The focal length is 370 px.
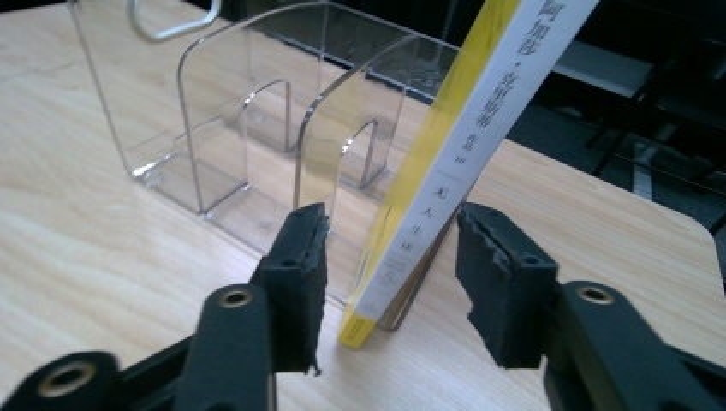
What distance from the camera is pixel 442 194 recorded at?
0.127 m

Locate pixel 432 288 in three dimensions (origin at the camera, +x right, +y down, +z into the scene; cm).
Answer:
(5.0, 5.7, 26.0)

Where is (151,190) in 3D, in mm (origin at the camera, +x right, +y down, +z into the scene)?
(-161, -12, 283)

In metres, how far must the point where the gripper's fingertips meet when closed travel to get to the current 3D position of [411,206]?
0.024

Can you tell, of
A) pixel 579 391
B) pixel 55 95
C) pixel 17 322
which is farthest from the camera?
pixel 55 95

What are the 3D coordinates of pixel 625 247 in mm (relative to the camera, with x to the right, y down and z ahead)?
(230, 36, 321)

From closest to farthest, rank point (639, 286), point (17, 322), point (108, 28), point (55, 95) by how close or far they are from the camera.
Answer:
point (17, 322)
point (108, 28)
point (639, 286)
point (55, 95)

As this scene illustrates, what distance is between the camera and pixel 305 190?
0.675 ft

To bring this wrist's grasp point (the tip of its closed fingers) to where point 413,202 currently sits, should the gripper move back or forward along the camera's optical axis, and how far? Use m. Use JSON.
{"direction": "forward", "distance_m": 0.020}

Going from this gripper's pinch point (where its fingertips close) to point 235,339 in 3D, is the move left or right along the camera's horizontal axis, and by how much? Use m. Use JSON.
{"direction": "left", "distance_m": 0.028}

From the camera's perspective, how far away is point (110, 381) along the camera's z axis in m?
0.052

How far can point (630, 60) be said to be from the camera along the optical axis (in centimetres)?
163.6

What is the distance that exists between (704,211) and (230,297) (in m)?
1.985

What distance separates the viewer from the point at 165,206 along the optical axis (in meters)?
0.275

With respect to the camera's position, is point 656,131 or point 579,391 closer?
point 579,391

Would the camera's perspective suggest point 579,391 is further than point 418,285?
No

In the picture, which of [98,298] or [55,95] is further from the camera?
[55,95]

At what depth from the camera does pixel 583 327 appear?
0.191 feet

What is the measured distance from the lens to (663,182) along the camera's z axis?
1.578 metres

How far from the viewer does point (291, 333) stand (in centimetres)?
7.4

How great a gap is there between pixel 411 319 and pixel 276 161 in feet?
0.586

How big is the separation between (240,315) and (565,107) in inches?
86.29

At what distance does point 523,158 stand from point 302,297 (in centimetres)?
38.0

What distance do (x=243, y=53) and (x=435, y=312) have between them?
214 mm

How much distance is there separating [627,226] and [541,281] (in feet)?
1.127

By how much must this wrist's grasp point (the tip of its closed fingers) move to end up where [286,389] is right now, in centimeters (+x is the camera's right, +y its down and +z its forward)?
(-4.9, 9.1, 8.7)

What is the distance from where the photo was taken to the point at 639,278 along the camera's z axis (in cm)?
29.8
